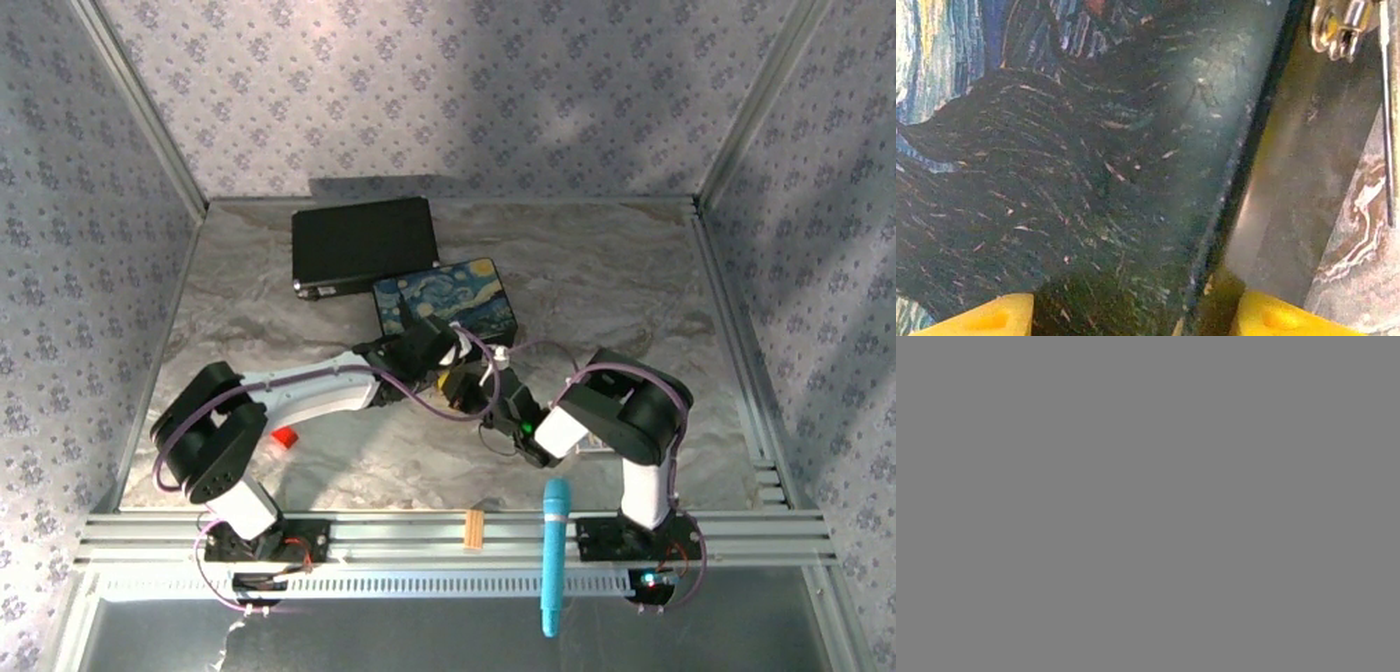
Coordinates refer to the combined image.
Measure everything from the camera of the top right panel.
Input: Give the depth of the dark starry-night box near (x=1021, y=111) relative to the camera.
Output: 8.9 centimetres
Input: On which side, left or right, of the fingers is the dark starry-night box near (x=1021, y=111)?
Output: left
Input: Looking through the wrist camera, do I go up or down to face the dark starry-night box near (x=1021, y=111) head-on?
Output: up
